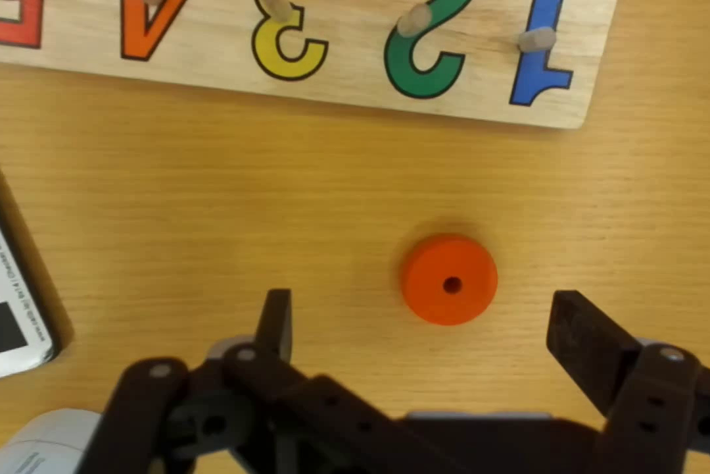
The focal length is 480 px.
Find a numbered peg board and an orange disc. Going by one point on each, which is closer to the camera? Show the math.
Numbered peg board: pixel (333, 56), depth ≈ 15.9 cm
Orange disc: pixel (450, 277), depth ≈ 19.0 cm
Compare the depths: 15.9 < 19.0
Answer: numbered peg board
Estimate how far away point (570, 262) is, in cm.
19.5
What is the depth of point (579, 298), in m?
0.146
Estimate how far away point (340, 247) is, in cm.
19.2
